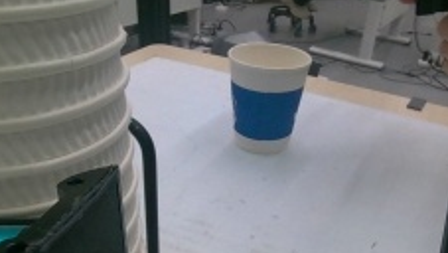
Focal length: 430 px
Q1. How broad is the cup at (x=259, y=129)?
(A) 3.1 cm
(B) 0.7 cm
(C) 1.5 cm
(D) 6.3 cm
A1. (D)

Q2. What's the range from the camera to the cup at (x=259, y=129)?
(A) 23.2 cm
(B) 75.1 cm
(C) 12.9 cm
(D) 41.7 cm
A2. (D)

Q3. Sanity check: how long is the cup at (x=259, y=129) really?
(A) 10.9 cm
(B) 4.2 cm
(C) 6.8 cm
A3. (A)

